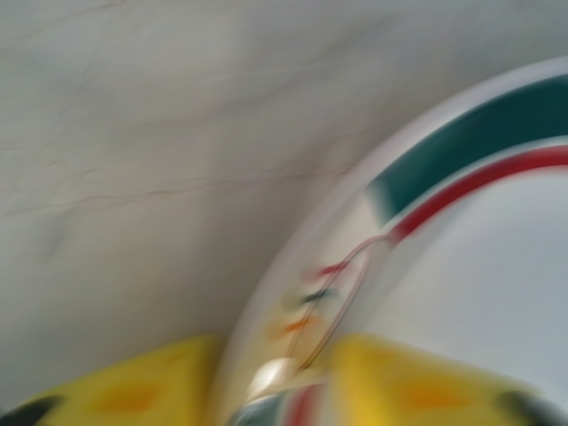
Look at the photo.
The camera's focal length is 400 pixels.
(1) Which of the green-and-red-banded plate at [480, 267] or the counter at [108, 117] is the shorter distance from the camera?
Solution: The counter
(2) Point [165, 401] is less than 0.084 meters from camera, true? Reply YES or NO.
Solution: YES
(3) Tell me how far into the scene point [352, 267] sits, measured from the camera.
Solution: Approximately 0.084 meters
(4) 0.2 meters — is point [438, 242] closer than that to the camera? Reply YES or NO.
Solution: YES
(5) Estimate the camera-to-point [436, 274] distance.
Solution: Approximately 0.097 meters
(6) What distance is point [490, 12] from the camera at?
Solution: Approximately 0.095 meters
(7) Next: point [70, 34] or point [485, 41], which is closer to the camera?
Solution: Point [70, 34]
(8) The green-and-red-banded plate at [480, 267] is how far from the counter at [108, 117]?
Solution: Approximately 0.094 meters
